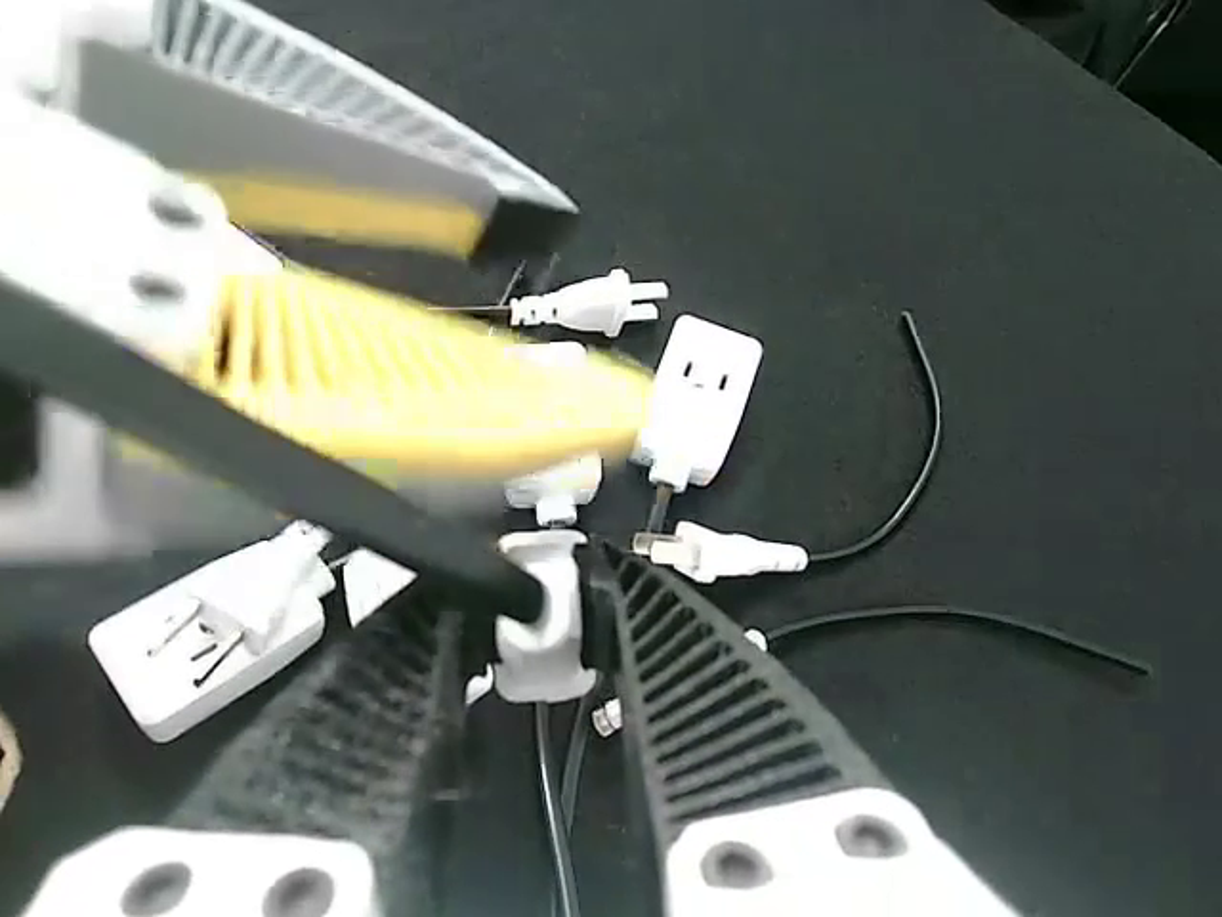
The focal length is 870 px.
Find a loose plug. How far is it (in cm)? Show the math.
Location: (590, 302)
Edge pixels: (535, 326), (667, 287)
Apparent span = sqrt((667 - 535)^2 + (326 - 287)^2) = 138 px
Real span: about 4.7 cm
Distance = focal length * real span / apparent span = 870 * 4.7 / 138 = 29.6 cm
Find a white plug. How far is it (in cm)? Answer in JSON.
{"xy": [560, 635], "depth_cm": 12.3}
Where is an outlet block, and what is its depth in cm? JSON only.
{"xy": [699, 390], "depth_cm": 26.9}
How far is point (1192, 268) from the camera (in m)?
0.356
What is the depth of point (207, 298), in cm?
8.4
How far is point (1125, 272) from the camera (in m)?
0.349
